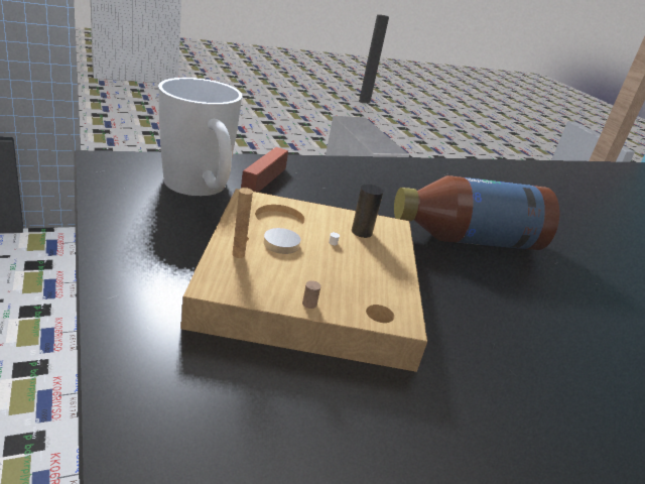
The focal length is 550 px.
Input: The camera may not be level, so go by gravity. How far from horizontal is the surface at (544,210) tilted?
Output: 49 degrees
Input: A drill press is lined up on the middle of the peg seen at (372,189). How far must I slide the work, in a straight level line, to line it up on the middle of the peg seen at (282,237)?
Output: 8 cm
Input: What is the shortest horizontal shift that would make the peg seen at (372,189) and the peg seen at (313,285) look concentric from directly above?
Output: 12 cm
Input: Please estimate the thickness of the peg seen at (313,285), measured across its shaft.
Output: 1 cm
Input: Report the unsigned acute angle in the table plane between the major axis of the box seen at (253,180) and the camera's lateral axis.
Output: 71 degrees
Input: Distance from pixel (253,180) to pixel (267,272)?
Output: 17 cm
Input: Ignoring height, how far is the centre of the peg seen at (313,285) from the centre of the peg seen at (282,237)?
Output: 7 cm
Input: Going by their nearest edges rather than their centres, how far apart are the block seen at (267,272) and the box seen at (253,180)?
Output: 4 cm
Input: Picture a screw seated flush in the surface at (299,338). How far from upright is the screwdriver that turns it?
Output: 90 degrees
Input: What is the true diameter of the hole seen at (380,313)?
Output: 2 cm
